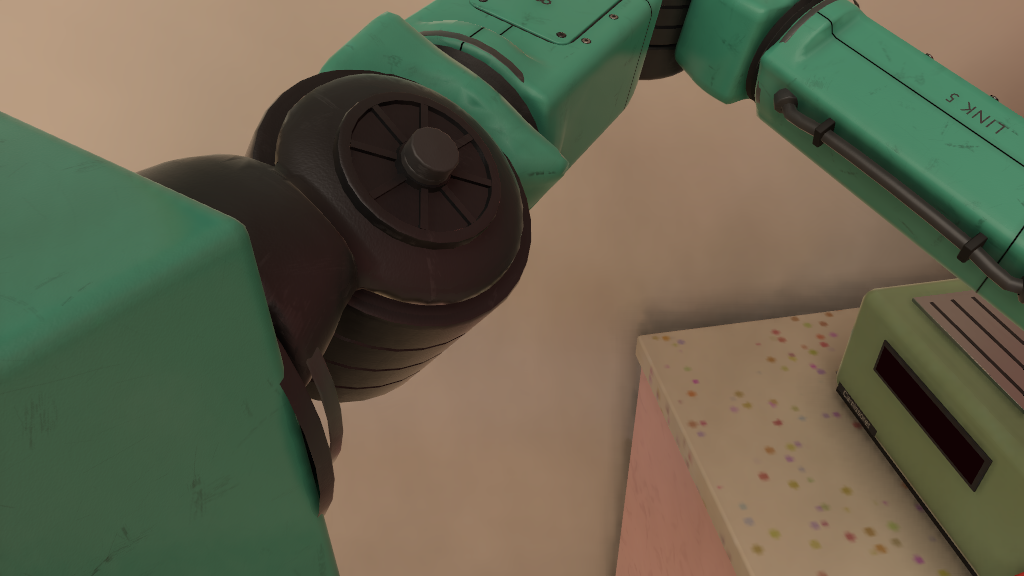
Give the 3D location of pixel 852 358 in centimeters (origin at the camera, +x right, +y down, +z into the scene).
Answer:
(32.3, 6.7, 70.5)

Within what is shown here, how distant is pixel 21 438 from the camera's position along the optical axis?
4.77 inches

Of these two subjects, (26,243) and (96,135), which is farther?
(96,135)

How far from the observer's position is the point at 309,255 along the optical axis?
7.36 inches

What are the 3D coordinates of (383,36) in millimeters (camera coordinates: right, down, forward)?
(-44, -85, 252)

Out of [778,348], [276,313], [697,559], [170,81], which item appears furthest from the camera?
[778,348]

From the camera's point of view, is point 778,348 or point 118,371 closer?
point 118,371

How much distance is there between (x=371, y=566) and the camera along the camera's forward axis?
1054 mm

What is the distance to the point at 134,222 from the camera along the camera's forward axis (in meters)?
0.144

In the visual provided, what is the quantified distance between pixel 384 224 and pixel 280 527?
0.083 metres

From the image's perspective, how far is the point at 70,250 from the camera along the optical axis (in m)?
0.136

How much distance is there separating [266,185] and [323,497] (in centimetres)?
8.2

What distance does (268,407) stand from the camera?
16.7 centimetres

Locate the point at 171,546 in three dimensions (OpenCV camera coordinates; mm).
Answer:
(-72, 55, 157)

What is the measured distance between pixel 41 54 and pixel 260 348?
0.563 metres

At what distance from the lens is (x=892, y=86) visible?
1.078 feet

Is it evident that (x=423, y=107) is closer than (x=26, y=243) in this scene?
No

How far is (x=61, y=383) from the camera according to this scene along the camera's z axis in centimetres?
12.4

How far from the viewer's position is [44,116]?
610mm

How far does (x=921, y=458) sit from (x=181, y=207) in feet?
2.118

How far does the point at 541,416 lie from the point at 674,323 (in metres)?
0.203

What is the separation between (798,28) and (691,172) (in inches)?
16.07

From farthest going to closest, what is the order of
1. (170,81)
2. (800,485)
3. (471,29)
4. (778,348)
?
(778,348) > (800,485) > (170,81) > (471,29)
